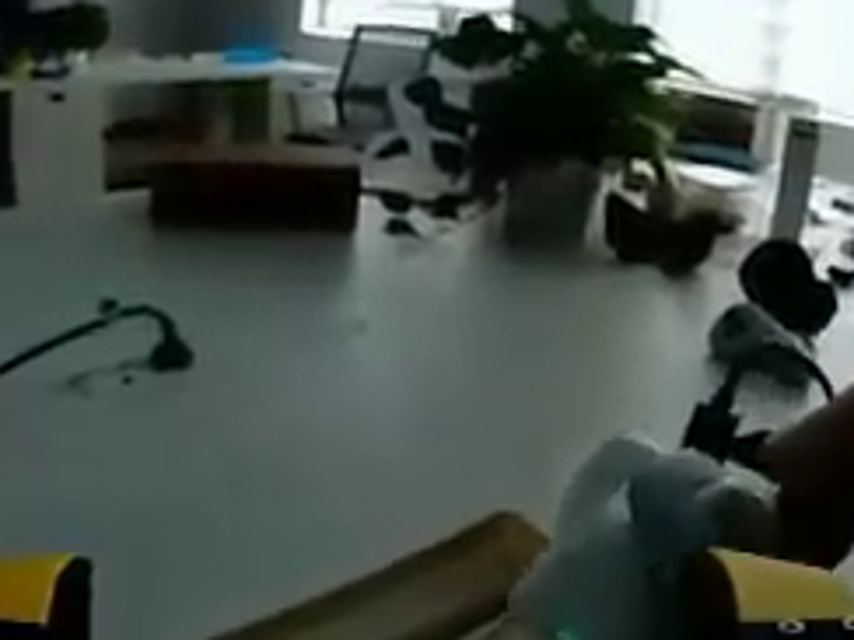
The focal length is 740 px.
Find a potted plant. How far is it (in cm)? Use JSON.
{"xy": [572, 103], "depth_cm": 105.0}
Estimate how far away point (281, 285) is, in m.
0.853
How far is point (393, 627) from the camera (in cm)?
35.8
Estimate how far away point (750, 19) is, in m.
2.602
